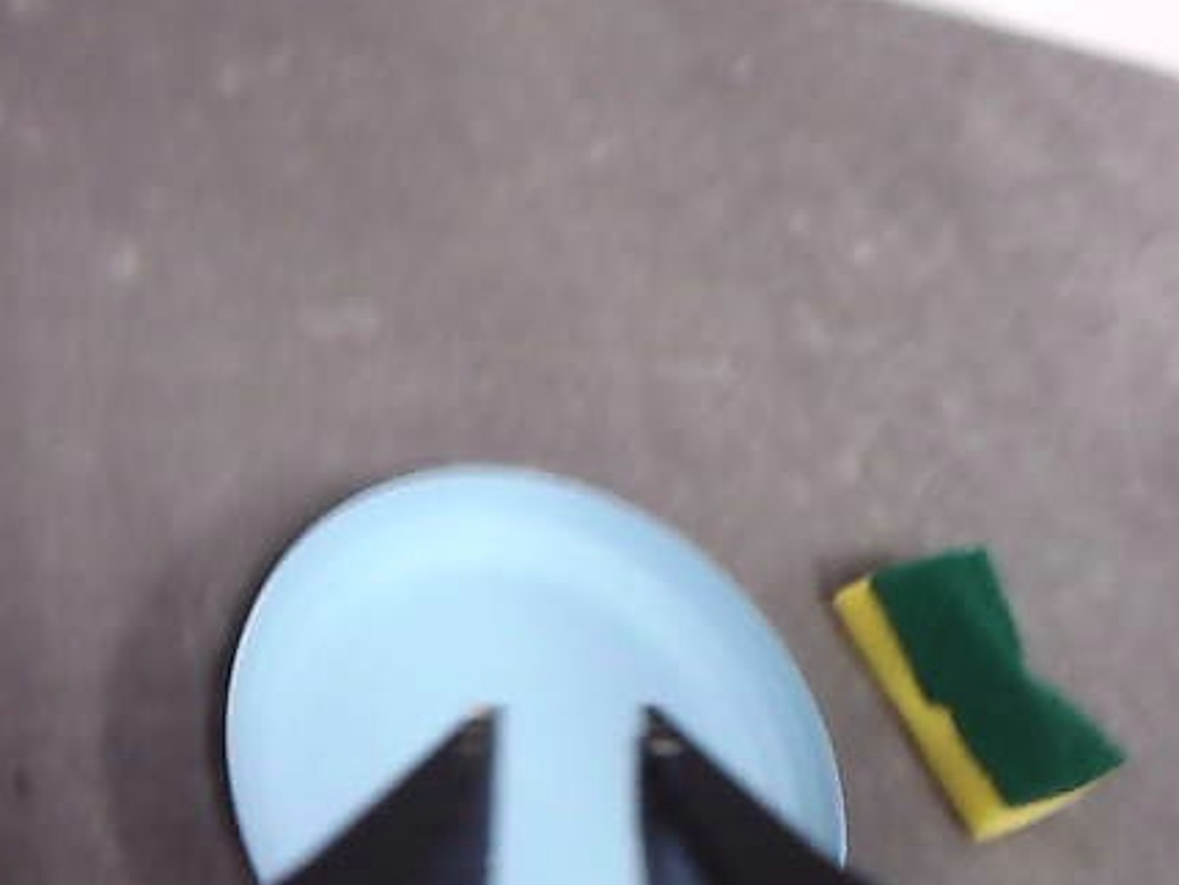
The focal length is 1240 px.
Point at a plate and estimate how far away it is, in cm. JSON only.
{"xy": [496, 608], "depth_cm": 42.8}
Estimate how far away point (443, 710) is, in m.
0.398
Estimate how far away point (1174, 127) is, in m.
1.003
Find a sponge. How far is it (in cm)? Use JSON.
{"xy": [987, 696], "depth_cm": 48.0}
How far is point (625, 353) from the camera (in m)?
0.543
